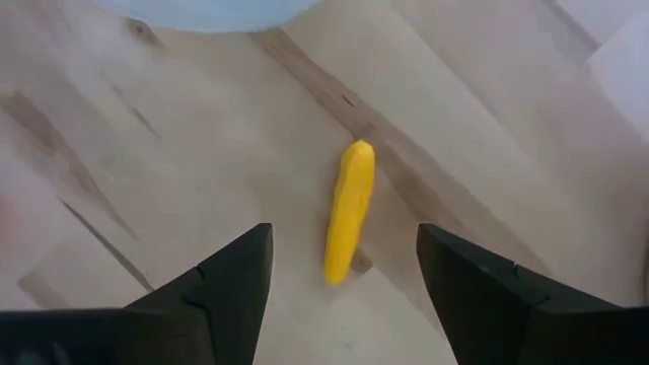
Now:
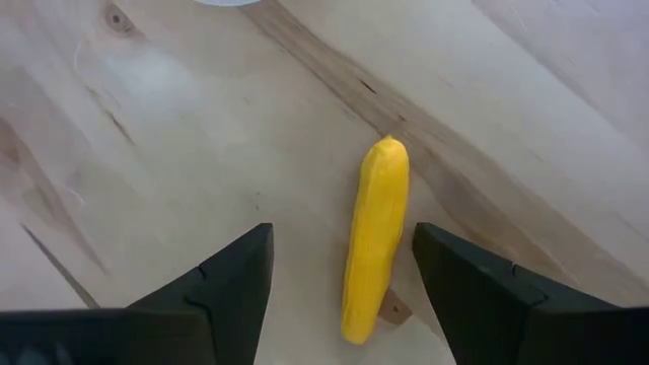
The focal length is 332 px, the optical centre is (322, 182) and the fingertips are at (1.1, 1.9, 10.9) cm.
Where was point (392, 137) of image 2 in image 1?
[364, 141]
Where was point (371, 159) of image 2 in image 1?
[349, 157]
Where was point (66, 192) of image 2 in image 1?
[99, 173]
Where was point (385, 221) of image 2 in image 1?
[358, 201]
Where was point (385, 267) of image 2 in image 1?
[356, 233]
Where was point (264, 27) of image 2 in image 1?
[269, 51]
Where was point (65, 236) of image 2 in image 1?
[99, 209]
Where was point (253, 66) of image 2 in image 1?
[258, 80]
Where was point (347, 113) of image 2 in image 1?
[330, 119]
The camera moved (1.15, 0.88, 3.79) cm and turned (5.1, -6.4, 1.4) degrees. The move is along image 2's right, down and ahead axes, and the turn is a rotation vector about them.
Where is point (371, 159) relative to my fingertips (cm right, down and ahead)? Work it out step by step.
Match in image 1: (349, 157)
Lens distortion: small
With the camera's turn undone = (349, 157) rotated by (-5.1, 6.4, -1.4) degrees = (386, 185)
Shift in y = 185 − 159 = 26 px
Pixels from centre = 185 − 182 = 3 px
Depth = (focal length × move down − pixels from centre × move ahead) / shift = (332 × 0.88 − 3 × 3.79) / 26 = (292.16 − 11.37) / 26 = 280.79 / 26 = 10.8 cm
Right of the camera = (x − centre x) × depth / focal length = (371 − 322) × 10.8 / 332 = 1.6 cm
Down from the camera = (y − centre y) × depth / focal length = (159 − 182) × 10.8 / 332 = -0.7 cm
From the fingertips = (right, down, depth) − fingertips = (1.6, -0.7, 10.8) − (1.1, 1.9, 10.9) = (0.5, -2.6, -0.1) cm
Between the fingers? no
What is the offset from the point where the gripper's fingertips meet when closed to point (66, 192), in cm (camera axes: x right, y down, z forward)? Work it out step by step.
Match in image 1: (99, 173)
Lens distortion: small
With the camera's turn undone = (99, 173) rotated by (-5.1, 6.4, -1.4) degrees = (149, 207)
Shift in x = 149 − 66 = 83 px
Pixels from centre = 149 − 322 = -173 px
Depth = (focal length × move right − pixels from centre × move ahead) / shift = (332 × 1.15 − (-173) × 3.79) / 83 = (381.8 − (-655.67)) / 83 = 1037.47 / 83 = 12.5 cm
Right of the camera ≈ -9.8 cm
Down from the camera ≈ 0.4 cm
From the fingertips = (right, down, depth) − fingertips = (-9.8, 0.4, 12.5) − (1.1, 1.9, 10.9) = (-10.9, -1.5, 1.6) cm
Between the fingers? no
